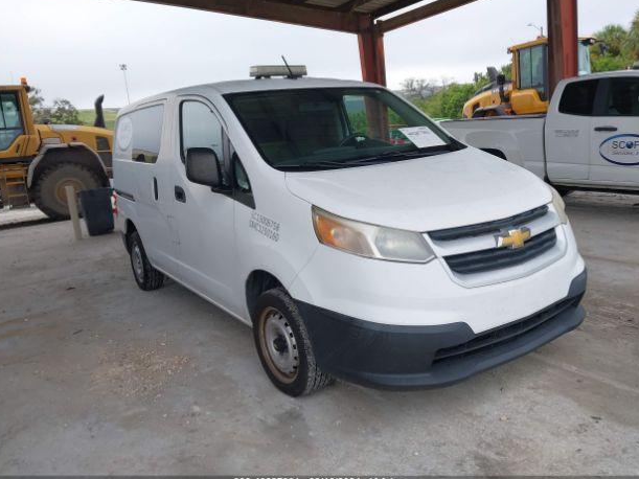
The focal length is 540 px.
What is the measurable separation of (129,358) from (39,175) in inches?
350

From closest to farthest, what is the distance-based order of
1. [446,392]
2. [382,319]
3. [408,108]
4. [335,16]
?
1. [382,319]
2. [446,392]
3. [408,108]
4. [335,16]

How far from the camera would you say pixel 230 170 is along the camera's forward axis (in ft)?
10.6

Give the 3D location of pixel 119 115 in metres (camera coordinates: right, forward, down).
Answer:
(-2.05, 5.56, -1.27)

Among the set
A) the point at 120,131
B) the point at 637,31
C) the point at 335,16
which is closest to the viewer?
the point at 120,131

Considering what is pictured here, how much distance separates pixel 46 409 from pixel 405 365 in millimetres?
2187

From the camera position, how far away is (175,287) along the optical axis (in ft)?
18.0

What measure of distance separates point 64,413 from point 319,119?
236 cm

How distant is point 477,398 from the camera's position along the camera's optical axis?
2918 millimetres

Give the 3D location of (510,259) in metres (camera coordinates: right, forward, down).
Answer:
(0.92, 2.59, 0.10)

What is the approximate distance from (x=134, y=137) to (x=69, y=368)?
2204 millimetres

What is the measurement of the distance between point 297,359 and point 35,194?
10216mm

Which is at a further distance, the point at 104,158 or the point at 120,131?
the point at 104,158

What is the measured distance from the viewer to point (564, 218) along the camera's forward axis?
10.0 feet

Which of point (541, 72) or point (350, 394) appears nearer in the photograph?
point (350, 394)

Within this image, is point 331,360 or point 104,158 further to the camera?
point 104,158

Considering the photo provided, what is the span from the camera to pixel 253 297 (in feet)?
10.5

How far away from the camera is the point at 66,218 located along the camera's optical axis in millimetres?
11665

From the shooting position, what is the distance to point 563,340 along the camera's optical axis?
354cm

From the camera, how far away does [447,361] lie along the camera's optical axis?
2512 mm

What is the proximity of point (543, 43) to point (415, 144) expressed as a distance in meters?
11.7

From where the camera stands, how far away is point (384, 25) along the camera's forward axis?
1171cm

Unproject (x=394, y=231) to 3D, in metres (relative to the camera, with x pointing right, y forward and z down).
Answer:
(0.34, 2.44, -0.04)
